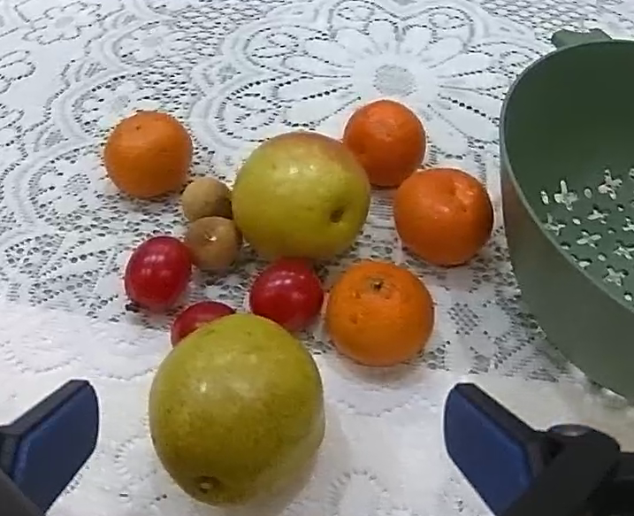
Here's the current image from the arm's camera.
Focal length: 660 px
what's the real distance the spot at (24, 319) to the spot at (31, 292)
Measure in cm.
Roughly 1.6 centimeters
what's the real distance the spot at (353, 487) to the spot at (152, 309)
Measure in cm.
Roughly 11.9 centimeters
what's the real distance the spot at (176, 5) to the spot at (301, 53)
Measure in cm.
Roughly 12.5 centimeters
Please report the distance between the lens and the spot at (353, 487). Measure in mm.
Roughly 250 millimeters
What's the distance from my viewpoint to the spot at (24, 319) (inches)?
Roughly 11.8 inches
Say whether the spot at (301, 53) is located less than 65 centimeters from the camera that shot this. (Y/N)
Y
